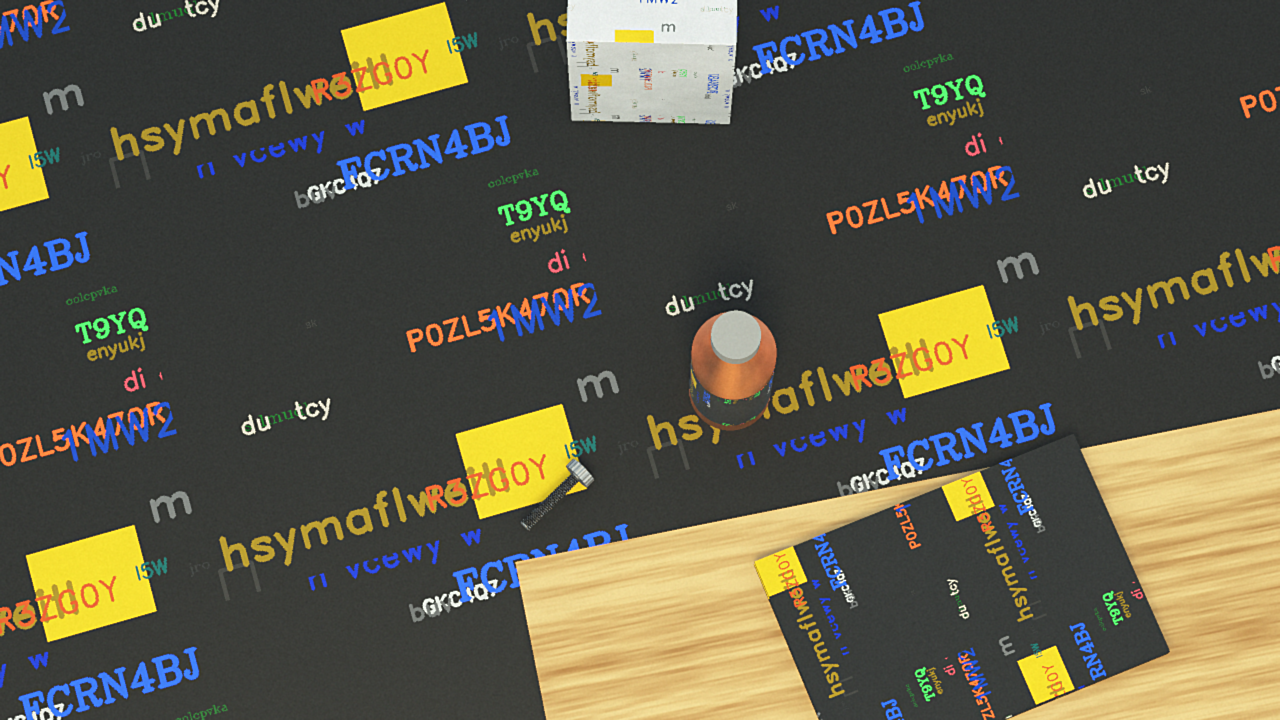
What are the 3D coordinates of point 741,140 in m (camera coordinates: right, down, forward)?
(0.066, -0.143, 2.264)

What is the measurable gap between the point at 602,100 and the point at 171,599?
16.52 inches

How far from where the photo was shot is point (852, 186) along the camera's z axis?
2.257m

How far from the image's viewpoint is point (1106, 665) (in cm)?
217.2

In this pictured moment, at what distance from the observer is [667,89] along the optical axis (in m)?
2.198

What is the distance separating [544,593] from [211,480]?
22.5 centimetres

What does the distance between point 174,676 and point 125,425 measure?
6.53 inches

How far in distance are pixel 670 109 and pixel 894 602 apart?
0.349 metres

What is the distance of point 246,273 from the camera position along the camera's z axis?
2244 millimetres

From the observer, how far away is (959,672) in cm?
217.1

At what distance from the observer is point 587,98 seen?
222.1 centimetres

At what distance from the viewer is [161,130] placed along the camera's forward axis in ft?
7.435

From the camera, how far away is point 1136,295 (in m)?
2.240

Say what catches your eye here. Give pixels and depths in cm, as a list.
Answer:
- bottle [732,370]: 209.9 cm
- box [651,60]: 214.3 cm

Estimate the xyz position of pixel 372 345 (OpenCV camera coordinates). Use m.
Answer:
(-0.172, -0.009, 2.232)
